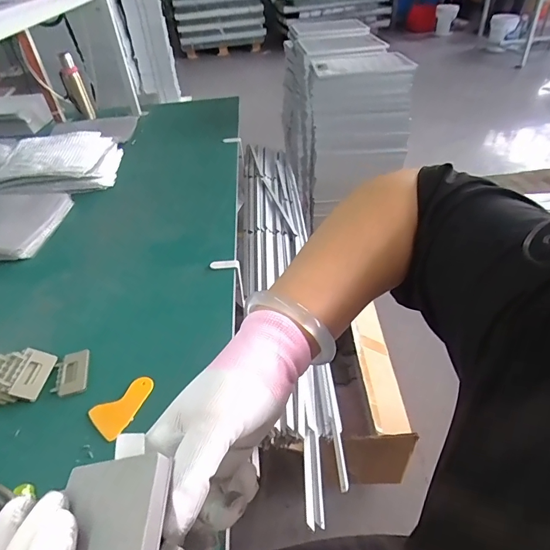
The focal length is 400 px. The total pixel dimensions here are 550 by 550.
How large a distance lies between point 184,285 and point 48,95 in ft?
4.167

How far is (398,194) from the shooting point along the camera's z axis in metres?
0.337

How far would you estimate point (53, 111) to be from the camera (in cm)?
161.2

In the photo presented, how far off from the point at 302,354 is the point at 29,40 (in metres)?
1.736

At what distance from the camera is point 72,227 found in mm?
1034

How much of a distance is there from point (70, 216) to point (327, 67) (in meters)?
0.989

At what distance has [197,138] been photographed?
148.6 centimetres

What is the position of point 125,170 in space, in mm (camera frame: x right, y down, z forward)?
(-481, -338, 1276)

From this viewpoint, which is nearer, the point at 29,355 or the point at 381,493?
the point at 29,355

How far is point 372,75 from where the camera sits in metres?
1.343

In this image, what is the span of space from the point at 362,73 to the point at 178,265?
0.960m

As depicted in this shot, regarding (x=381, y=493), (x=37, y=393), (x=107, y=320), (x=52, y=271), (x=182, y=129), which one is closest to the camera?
(x=37, y=393)

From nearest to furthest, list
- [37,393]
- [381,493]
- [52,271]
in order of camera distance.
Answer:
[37,393] → [52,271] → [381,493]

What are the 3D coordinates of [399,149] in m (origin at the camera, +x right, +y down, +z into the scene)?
(0.450, -0.455, 1.437)

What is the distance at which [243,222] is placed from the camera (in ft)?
3.841

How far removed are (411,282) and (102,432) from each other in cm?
49.3

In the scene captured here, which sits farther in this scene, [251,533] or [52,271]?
[251,533]

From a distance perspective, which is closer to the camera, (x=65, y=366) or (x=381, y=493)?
(x=65, y=366)

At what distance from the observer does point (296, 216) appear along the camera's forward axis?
1265 millimetres

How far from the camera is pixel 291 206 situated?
1.315m

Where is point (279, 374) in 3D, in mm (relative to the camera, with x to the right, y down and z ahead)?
(3, 64, 253)

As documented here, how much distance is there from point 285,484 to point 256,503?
112 mm

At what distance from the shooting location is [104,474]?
0.658 feet
